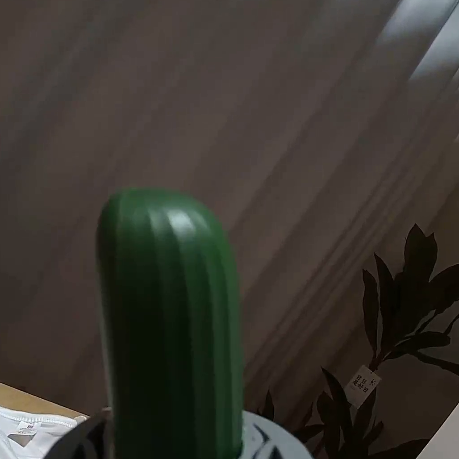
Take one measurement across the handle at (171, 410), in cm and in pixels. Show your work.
Real size ≈ 2.8 cm
Edge pixels: (112, 415), (243, 404)
Size in the image = √((243 - 112)² + (415 - 404)²) = 131 px
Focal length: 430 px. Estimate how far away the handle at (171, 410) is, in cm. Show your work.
Distance from the camera = focal length × real size / size in the image = 430 × 2.8 / 131 = 9.2 cm
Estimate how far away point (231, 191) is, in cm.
124.0
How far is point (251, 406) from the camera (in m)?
1.596
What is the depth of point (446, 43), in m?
1.416
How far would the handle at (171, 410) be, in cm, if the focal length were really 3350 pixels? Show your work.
Distance from the camera = focal length × real size / size in the image = 3350 × 2.8 / 131 = 71.6 cm
